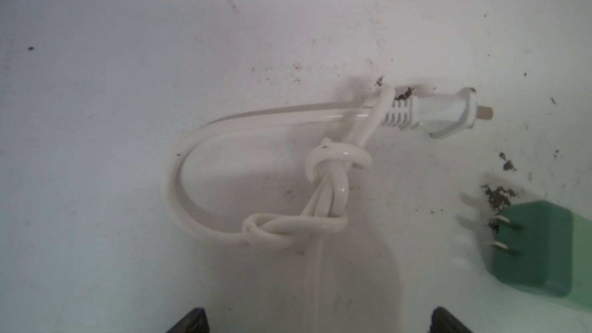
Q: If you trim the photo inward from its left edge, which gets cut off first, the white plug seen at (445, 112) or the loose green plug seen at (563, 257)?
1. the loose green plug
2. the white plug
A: 2
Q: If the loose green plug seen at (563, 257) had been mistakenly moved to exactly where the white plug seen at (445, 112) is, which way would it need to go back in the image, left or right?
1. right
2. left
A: 1
